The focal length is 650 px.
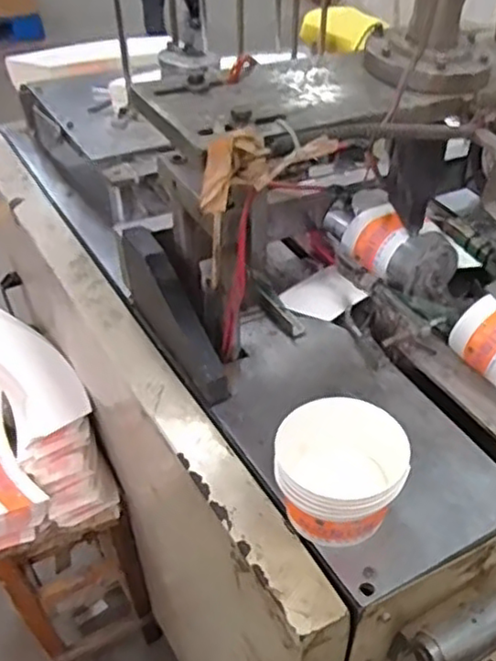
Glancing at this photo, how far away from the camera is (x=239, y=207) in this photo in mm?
656

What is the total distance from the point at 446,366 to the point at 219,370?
269 millimetres

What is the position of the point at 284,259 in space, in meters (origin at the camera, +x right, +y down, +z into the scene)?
(0.052, -0.089, 0.920)

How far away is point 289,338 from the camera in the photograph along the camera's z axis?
2.645ft

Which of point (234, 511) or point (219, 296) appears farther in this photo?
point (219, 296)

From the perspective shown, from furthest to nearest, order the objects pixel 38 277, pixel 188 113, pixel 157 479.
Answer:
pixel 38 277
pixel 157 479
pixel 188 113

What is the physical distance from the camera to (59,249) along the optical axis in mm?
947

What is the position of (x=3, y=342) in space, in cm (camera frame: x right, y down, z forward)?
(-41.5, 3.3, 121.8)

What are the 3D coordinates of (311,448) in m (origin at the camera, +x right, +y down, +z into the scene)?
(0.059, 0.109, 0.595)

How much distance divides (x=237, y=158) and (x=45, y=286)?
0.797 meters

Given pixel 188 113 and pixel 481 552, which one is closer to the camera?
pixel 481 552

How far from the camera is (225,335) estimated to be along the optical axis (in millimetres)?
742

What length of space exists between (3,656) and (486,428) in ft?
4.423

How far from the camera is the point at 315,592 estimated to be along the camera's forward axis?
1.766 feet

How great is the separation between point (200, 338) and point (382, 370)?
0.210 meters

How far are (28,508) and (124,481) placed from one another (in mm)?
155

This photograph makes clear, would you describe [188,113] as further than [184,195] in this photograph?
No

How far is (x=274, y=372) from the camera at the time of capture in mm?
767

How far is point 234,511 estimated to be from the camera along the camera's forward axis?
61.3 centimetres

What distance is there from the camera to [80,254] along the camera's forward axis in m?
0.944

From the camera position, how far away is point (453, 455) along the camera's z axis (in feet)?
2.159

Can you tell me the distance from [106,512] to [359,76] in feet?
2.553

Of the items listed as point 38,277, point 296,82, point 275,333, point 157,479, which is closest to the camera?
point 296,82
